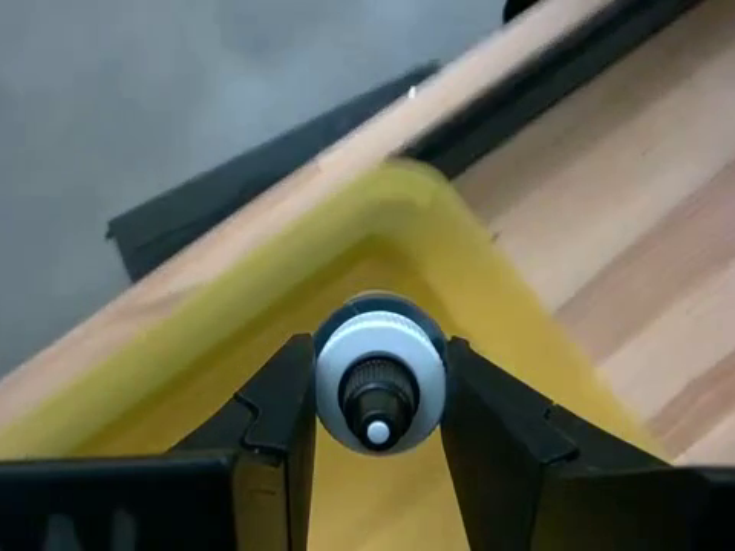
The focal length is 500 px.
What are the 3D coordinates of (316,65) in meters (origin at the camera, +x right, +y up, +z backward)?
(-0.119, 0.487, -1.144)

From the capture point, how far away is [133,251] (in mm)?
555

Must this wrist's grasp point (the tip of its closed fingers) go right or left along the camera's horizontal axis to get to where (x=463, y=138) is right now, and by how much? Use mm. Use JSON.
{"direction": "right", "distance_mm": 33}

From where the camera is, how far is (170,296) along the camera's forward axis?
195mm

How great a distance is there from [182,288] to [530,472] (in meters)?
0.16

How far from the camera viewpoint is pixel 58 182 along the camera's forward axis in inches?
43.38

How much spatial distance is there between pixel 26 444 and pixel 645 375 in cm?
24.0

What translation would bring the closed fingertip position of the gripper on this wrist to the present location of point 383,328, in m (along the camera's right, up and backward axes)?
(-0.003, 0.010, 0.017)

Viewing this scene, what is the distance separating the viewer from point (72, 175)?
1.10 metres

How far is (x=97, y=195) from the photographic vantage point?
3.594 ft

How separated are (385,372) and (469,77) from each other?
17.4 cm

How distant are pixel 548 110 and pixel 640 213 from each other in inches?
2.33

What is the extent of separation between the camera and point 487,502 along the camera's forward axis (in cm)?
7.7

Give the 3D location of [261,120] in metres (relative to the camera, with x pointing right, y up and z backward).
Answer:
(-0.243, 0.354, -1.122)

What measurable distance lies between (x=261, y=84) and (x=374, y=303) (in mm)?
1157

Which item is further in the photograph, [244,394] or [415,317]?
[415,317]

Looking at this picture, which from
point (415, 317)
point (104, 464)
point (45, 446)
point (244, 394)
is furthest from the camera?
point (45, 446)

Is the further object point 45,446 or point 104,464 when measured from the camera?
point 45,446

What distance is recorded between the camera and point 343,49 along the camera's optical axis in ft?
3.77

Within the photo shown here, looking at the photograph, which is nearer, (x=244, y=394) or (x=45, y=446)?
(x=244, y=394)

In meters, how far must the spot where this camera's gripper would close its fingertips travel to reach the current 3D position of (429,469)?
0.10

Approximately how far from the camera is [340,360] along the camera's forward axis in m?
0.09

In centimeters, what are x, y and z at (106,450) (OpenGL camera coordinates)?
(-10.8, -7.3, -19.9)

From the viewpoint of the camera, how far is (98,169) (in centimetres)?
110.6

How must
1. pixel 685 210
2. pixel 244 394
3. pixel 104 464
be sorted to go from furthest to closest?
pixel 685 210
pixel 244 394
pixel 104 464

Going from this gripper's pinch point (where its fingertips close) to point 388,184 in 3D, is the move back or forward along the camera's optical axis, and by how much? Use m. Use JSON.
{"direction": "forward", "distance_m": 0.090}

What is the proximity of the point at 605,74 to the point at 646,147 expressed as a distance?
3.9 cm
